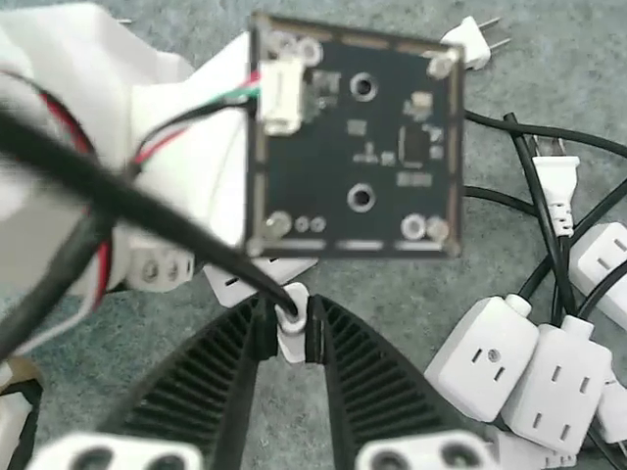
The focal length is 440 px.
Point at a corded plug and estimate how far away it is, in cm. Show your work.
Location: (556, 187)
Edges: (555, 156), (555, 235)
Size in the image = 235 - 156 = 79 px
Real size ≈ 4.0 cm
Distance from the camera = focal length * real size / size in the image = 440 * 4.0 / 79 = 22.3 cm
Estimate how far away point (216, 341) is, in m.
0.105
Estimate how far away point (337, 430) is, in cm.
8.8
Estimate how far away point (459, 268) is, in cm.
21.9
